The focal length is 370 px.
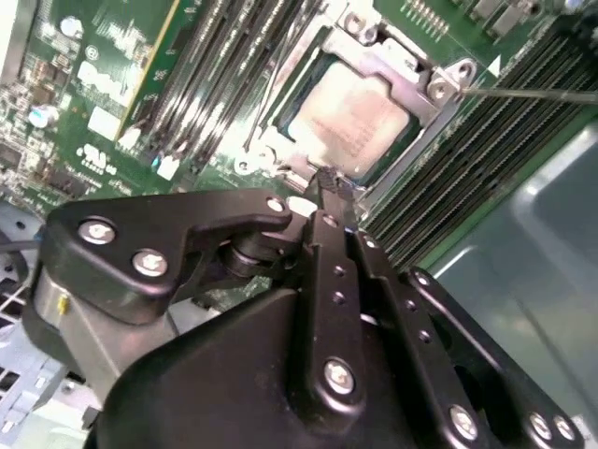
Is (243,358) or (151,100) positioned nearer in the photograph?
(243,358)

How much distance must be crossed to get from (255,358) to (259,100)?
0.13 meters

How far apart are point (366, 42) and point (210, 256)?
0.363ft

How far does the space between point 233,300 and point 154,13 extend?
0.16 metres

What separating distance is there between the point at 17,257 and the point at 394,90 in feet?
0.72

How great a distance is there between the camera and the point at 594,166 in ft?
0.52

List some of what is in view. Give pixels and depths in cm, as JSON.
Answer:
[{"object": "metal-framed socket", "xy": [448, 79], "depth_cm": 15.8}, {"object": "flat silvery square cpu", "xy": [350, 116], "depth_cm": 16.4}]

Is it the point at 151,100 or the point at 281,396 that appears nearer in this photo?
the point at 281,396

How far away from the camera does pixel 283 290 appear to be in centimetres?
8.9

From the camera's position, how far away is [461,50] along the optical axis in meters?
0.15

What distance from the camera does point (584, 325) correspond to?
12.8 cm

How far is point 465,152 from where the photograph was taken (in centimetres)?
17.5

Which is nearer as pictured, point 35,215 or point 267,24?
point 267,24

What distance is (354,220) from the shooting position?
13.7 centimetres

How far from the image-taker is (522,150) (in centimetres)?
17.3

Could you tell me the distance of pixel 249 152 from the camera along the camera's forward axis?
17.8cm

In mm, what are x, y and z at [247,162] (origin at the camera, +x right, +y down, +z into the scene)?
(-25, -30, 183)

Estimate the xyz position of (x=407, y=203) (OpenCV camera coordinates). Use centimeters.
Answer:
(5.7, -1.0, 19.2)
